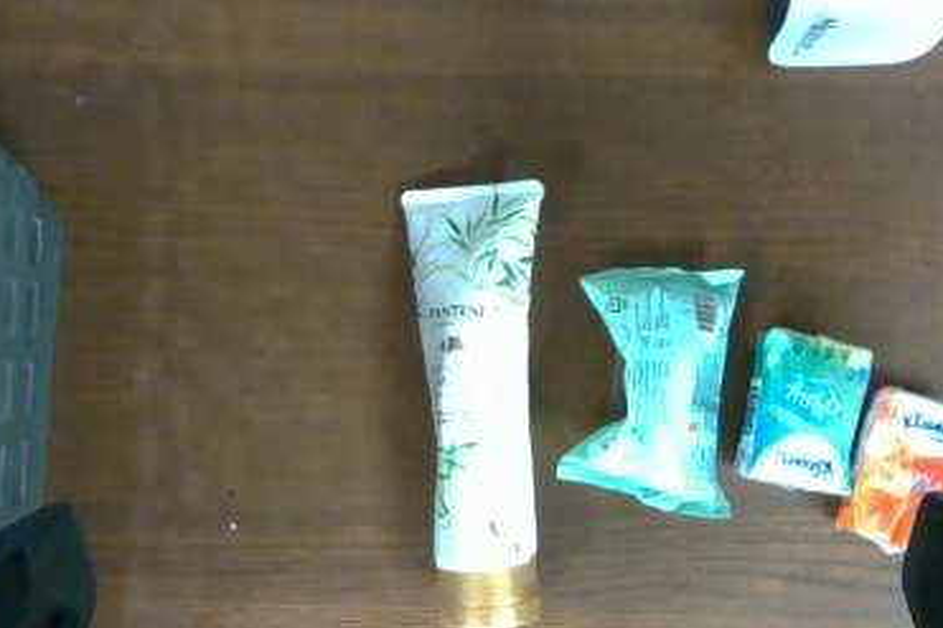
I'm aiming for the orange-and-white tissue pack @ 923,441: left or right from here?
Right, I think.
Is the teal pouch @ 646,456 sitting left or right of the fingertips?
It's right for the teal pouch @ 646,456.
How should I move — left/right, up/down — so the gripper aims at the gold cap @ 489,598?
Translate 7 mm to the left and 236 mm down.
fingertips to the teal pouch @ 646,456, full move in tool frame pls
Using the gripper's own axes, the move from the fingertips to the teal pouch @ 646,456 is 66 mm to the right, 182 mm down and 233 mm forward.
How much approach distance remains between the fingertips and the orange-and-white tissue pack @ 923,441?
About 256 mm along the axis.
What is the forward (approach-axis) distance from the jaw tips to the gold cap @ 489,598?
Close to 199 mm.
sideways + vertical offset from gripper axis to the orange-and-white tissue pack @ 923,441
To center the orange-and-white tissue pack @ 923,441 on the tool axis, the gripper moves 208 mm to the right and 192 mm down.
